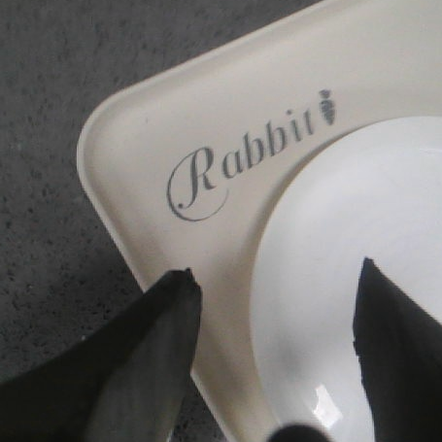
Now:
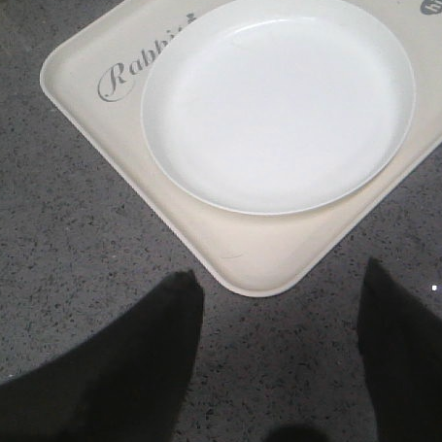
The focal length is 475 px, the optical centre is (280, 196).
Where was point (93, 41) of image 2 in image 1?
[170, 91]
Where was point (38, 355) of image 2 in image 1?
out of view
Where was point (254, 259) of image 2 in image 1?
out of view
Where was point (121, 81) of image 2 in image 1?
[207, 184]
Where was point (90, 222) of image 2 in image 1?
out of view
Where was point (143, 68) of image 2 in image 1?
[244, 170]
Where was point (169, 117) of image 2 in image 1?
[283, 289]
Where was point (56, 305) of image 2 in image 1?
out of view
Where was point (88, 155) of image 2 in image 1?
hidden
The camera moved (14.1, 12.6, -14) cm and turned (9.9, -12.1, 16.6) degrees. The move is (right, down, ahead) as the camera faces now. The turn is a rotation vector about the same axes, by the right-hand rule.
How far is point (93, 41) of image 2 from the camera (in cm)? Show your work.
In image 1: (170, 91)
Lens distortion: small
Corrected for the turn = (170, 91) rotated by (-9.9, 12.1, -16.6) degrees = (260, 196)
Parallax in x = 260 − 93 = 167 px
Pixels from centre = 260 − 280 = -20 px
Depth = (focal length × move right − pixels from centre × move ahead) / parallax = (475 × 14.1 − (-20) × (-14)) / 167 = (6697.5 − 280) / 167 = 6417.5 / 167 = 38.4 cm
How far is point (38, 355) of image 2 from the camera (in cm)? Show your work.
In image 1: out of view, so can't triangulate
Estimated depth ≈ 27.9 cm
